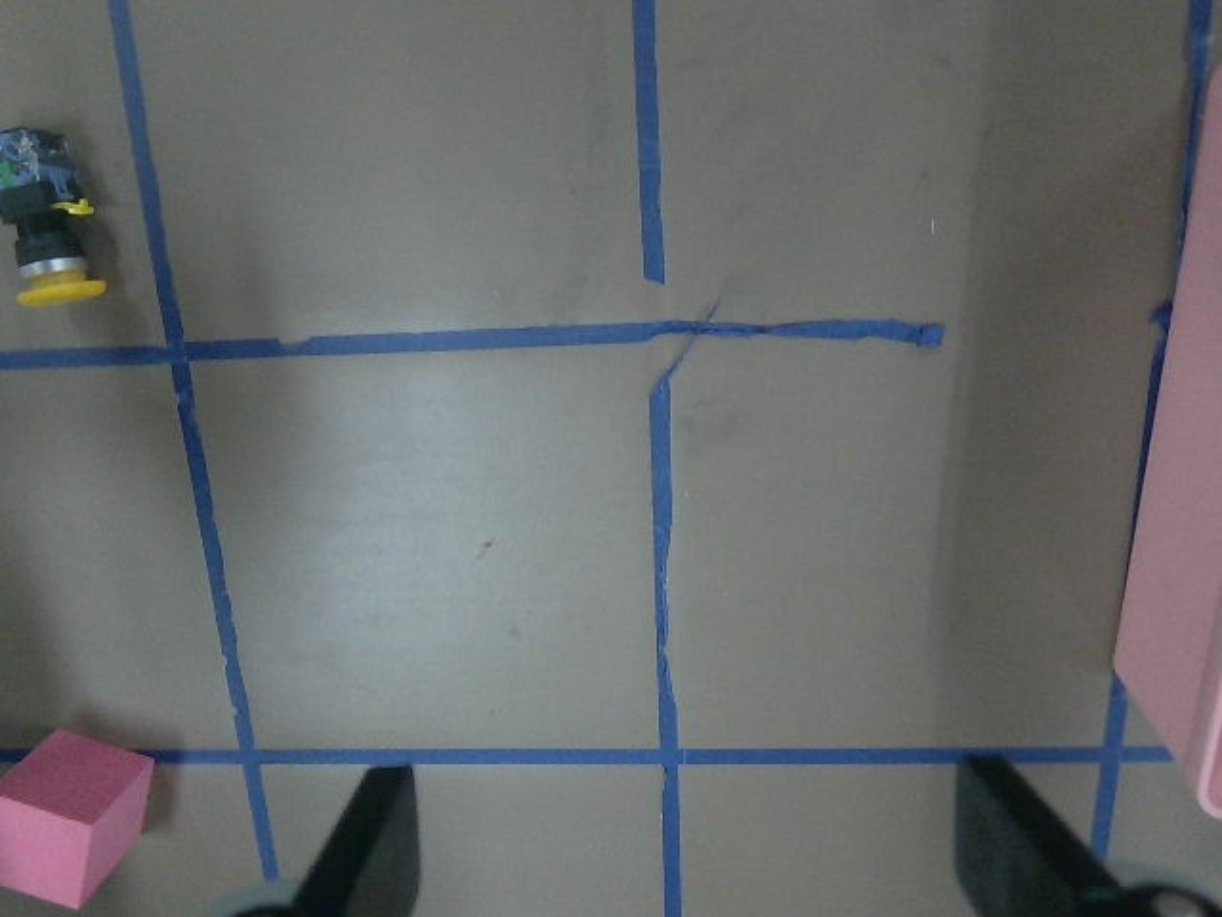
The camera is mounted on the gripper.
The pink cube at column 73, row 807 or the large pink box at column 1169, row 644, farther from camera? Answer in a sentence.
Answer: Looking at the pink cube at column 73, row 807 and the large pink box at column 1169, row 644, the one further back is the pink cube.
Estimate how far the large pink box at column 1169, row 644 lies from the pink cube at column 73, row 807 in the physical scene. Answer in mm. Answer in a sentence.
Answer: The large pink box at column 1169, row 644 lies at a distance from the pink cube at column 73, row 807 of about 555 mm.
